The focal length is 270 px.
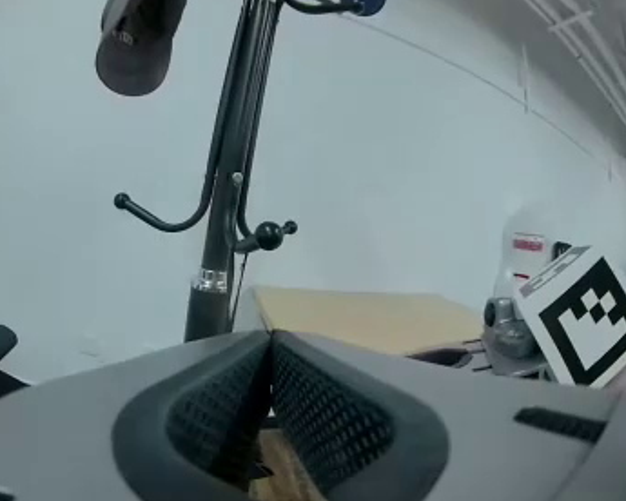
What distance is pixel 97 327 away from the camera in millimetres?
994

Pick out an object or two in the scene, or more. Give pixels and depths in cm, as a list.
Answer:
- hat [142, 20]: 29.4 cm

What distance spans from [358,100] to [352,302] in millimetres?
997

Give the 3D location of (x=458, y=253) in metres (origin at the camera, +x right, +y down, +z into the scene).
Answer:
(0.916, 0.039, 1.693)

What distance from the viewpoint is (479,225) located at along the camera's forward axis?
1.75 m

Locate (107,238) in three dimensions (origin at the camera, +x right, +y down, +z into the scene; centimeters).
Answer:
(-84.2, -1.9, 95.4)

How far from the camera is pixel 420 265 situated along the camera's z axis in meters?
1.58

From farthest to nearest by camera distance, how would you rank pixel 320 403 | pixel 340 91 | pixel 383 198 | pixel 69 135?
pixel 383 198
pixel 340 91
pixel 69 135
pixel 320 403

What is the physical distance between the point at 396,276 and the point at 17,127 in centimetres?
202.4

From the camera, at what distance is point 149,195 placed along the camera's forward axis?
0.99 meters

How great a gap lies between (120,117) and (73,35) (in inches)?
20.49

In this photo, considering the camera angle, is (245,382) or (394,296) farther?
(394,296)

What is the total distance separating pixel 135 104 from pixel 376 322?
133.9 cm

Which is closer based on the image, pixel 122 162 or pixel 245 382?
pixel 245 382

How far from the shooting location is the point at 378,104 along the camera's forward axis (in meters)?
1.33

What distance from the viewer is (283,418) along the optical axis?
104 millimetres

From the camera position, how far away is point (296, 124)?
1180mm

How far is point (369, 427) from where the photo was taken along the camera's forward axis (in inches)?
2.74
